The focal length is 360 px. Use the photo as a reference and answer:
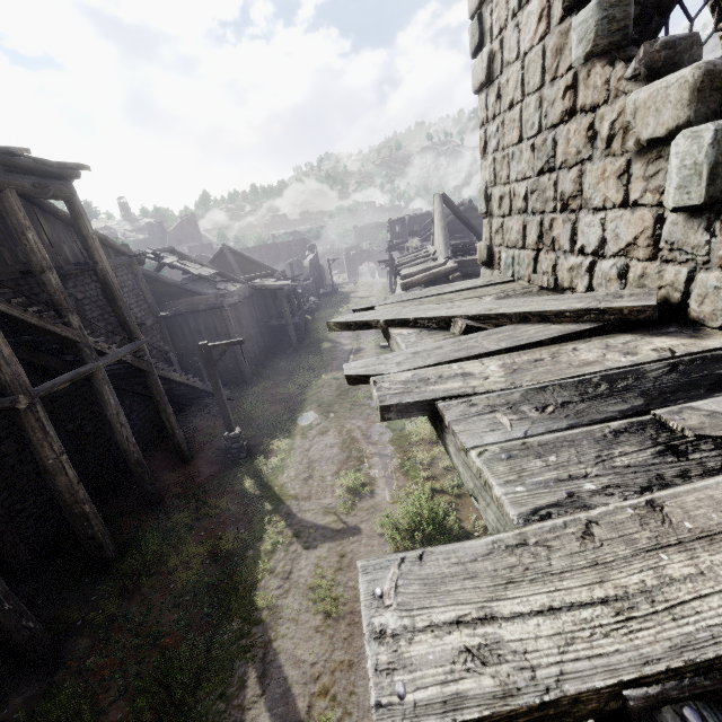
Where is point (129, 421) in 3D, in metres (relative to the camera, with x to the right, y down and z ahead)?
(-9.35, 2.43, 14.56)

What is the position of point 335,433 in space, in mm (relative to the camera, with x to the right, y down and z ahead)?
(-1029, 2951, 14641)

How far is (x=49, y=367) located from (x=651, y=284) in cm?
1477

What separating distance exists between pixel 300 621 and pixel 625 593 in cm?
811

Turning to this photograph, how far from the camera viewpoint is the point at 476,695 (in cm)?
84

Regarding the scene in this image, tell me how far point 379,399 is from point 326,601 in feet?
24.0

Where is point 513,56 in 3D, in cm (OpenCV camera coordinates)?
(177, -352, 418)

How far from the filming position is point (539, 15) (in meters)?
3.62

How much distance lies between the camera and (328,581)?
813 cm

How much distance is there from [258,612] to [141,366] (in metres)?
9.05

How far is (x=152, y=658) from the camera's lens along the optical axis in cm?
715

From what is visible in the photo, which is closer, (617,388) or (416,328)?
(617,388)

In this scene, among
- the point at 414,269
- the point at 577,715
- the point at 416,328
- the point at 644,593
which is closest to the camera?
the point at 577,715

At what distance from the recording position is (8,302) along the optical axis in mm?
8438

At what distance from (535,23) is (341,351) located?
21552mm

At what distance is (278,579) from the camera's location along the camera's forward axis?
8375 millimetres

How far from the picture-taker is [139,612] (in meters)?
8.23

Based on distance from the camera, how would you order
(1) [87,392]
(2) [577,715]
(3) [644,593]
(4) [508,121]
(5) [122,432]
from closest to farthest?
(2) [577,715], (3) [644,593], (4) [508,121], (5) [122,432], (1) [87,392]

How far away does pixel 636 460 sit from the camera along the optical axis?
148 centimetres

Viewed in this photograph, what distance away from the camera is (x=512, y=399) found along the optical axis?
82.2 inches

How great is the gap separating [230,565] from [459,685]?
10058 mm

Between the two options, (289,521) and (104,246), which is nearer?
(289,521)
